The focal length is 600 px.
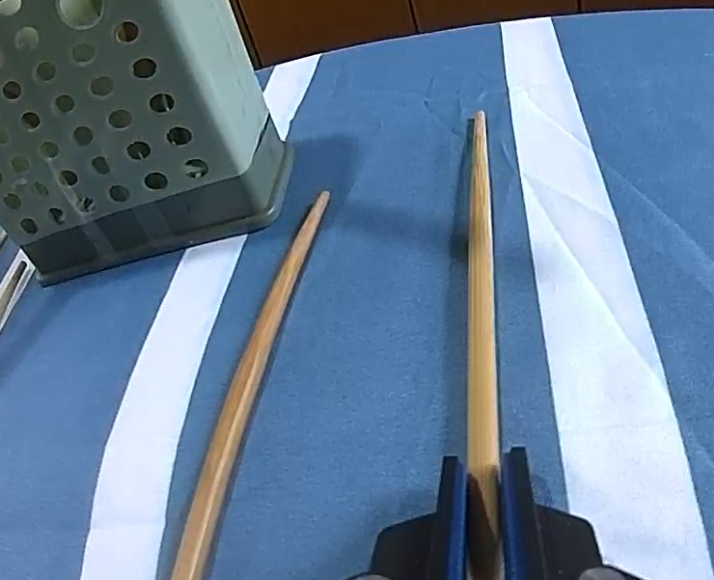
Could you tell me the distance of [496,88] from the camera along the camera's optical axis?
0.250 metres

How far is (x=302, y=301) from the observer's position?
18.7cm

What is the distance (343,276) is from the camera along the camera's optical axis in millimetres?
190

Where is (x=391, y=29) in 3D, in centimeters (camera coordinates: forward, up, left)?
(127.7, 59.9, -5.6)

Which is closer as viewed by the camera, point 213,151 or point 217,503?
point 217,503

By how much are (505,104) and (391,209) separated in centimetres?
7.7

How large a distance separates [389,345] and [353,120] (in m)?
0.136

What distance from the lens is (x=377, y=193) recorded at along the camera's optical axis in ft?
0.710

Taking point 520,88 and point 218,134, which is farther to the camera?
point 520,88

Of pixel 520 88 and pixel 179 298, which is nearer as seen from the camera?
pixel 179 298

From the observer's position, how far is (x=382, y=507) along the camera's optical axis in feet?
0.428

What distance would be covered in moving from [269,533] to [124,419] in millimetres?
70

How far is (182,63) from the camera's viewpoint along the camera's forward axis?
0.582 ft

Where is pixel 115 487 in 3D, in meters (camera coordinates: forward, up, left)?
(0.159, -0.056, 0.074)

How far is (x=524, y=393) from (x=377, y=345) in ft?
0.145

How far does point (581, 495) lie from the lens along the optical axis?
117 millimetres

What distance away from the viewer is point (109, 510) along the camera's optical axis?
0.154 metres

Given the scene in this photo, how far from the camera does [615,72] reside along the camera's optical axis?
0.783 feet

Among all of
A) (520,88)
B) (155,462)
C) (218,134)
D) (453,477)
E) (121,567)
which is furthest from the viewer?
(520,88)

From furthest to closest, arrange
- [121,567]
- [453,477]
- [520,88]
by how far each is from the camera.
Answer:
[520,88] > [121,567] > [453,477]

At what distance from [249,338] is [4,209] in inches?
5.48

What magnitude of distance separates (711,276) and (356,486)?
0.370ft

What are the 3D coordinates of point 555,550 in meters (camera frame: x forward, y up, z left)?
(0.079, -0.039, -0.029)
